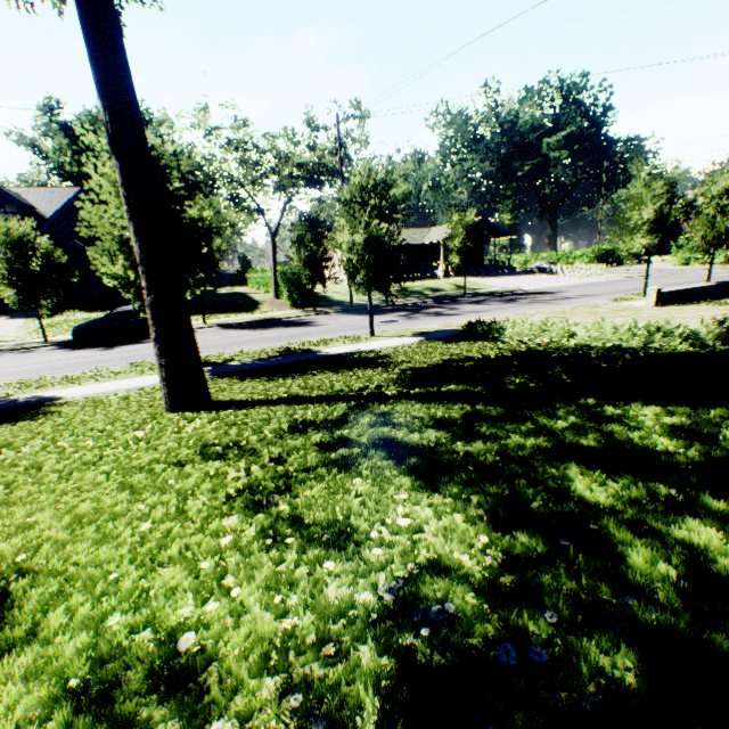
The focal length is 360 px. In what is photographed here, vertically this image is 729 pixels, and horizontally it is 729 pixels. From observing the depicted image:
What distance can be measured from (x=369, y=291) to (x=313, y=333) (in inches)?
163

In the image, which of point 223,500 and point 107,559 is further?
point 223,500

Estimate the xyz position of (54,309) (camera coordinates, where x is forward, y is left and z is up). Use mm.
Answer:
(33500, 28527, 5077)

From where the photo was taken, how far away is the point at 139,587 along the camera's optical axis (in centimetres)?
218

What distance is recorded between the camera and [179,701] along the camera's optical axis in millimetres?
1483

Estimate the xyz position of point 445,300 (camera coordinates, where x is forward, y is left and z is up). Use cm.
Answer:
(2750, -614, 486)

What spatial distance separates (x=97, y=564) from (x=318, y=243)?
22883 mm

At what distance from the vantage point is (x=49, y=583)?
231 centimetres

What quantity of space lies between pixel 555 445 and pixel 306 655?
2.66m

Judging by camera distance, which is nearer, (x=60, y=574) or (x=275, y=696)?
(x=275, y=696)

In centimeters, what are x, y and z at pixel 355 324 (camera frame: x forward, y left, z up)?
(1914, 45, 212)

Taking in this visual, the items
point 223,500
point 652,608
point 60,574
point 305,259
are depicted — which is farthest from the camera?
point 305,259

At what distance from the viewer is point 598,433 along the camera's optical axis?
3.48 meters

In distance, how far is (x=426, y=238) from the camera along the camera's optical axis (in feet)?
151

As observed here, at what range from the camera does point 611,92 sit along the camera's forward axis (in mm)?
67812

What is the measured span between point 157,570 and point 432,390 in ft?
14.4

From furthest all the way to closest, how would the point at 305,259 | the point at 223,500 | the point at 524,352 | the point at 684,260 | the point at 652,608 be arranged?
1. the point at 684,260
2. the point at 305,259
3. the point at 524,352
4. the point at 223,500
5. the point at 652,608

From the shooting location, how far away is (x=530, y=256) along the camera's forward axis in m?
65.8

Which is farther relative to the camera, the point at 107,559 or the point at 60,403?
the point at 60,403

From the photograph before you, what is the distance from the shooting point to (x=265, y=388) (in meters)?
8.21

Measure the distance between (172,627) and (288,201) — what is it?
3247cm

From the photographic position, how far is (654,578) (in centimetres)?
188

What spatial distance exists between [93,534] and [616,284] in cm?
3627
